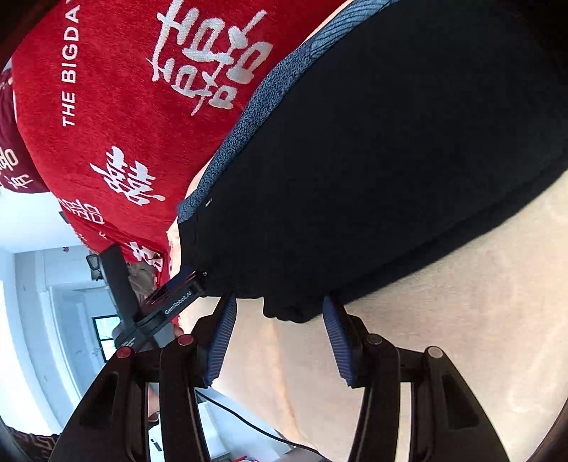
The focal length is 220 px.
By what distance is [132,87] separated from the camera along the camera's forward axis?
18.5 centimetres

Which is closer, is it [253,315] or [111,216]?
[253,315]

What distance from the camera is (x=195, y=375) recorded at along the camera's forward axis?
63 mm

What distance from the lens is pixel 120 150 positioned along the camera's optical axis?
0.955ft

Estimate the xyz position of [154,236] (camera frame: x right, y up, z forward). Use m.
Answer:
(-0.448, 0.021, 0.704)

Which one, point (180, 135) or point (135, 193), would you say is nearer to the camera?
point (180, 135)

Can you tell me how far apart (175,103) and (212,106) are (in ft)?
0.173

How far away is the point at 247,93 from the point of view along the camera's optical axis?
219mm

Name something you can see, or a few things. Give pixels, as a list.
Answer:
- pants [372, 171]
- black cable [248, 423]

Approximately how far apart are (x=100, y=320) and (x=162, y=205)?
12.720 feet

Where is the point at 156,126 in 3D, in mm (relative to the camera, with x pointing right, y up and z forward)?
(-183, 173, 256)

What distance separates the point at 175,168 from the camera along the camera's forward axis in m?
0.357

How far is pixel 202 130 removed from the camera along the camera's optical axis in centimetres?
28.4

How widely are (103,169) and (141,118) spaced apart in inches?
8.10

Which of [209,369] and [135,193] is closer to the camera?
[209,369]

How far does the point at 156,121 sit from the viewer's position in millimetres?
248

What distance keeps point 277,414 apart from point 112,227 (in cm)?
87.9

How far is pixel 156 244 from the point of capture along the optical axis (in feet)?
2.617
